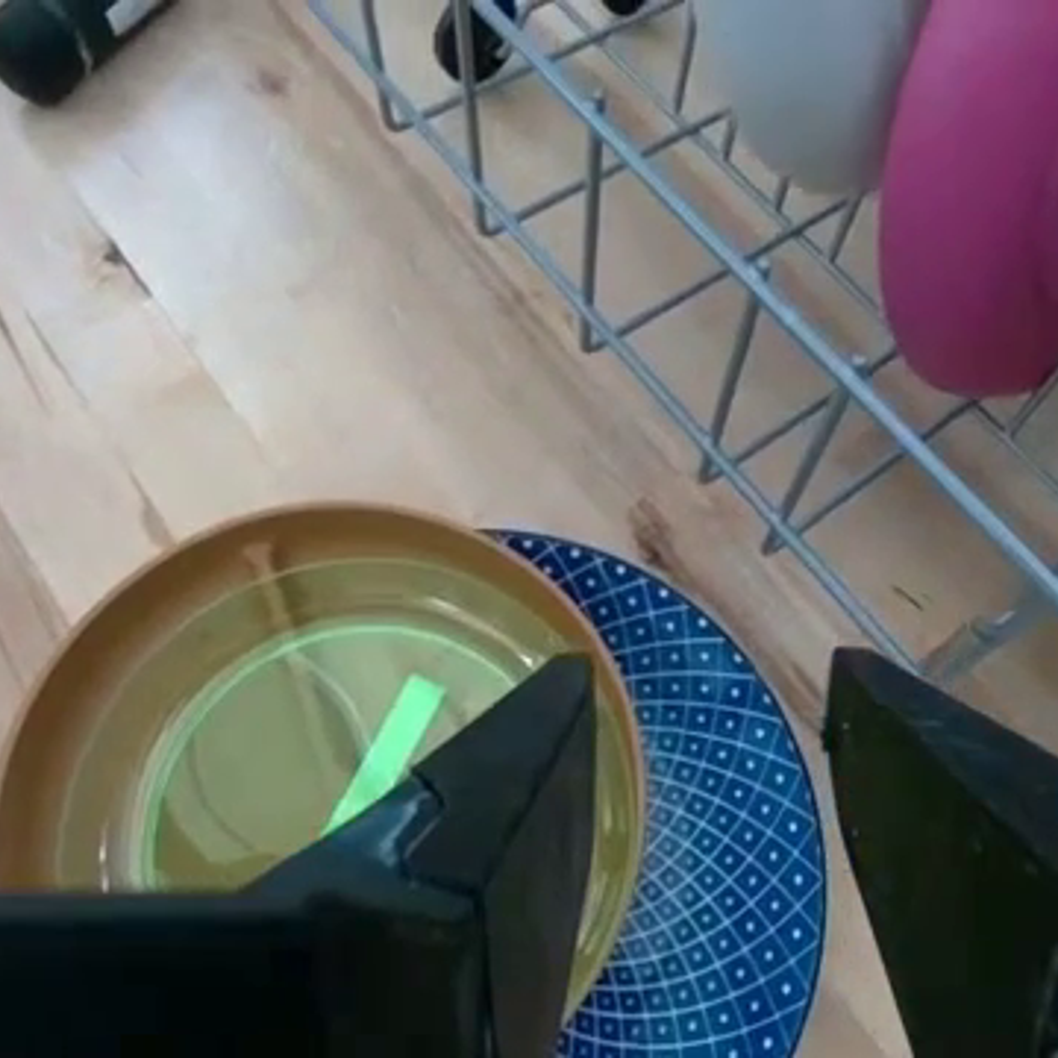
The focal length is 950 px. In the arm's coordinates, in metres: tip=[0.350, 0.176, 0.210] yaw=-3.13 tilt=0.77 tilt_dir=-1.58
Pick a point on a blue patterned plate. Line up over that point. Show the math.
Blue patterned plate: at (733, 768)
Where the gripper would land: (655, 849)
Gap right in the image ≈ 0.025 m
Gap up in the image ≈ 0.025 m
Image right, in the arm's axes = (cos(yaw), sin(yaw)) = (cos(-3.13), sin(-3.13)) = (-1.000, -0.012)
Image up, in the arm's axes = (-sin(yaw), cos(yaw)) = (0.012, -1.000)
Move = gap right × image right + gap up × image up = 0.025 × (-1.000, -0.012) + 0.025 × (0.012, -1.000) = (-0.025, -0.025) m
Target = tip + move = (0.350, 0.176) + (-0.025, -0.025) = (0.325, 0.151) m
Distance to move = √((-0.025)² + (-0.025)²) = 0.035 m
Lined up already (within 0.02 m)? 0.035 ≥ 0.02, so no
